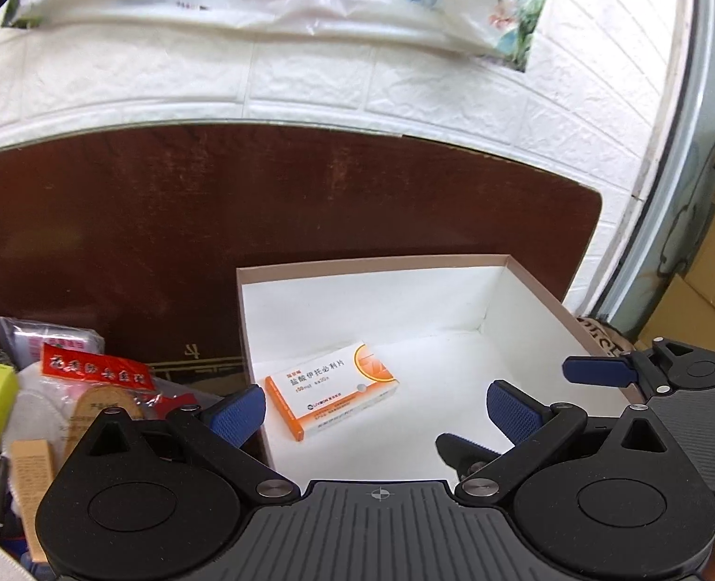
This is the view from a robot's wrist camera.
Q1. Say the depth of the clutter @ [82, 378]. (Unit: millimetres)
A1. about 193mm

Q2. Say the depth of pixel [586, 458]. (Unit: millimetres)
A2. about 59mm

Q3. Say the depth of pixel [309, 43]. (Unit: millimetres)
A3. about 225mm

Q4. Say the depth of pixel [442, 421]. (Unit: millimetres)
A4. about 326mm

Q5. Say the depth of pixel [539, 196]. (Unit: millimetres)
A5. about 362mm

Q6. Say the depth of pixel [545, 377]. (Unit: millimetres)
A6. about 336mm

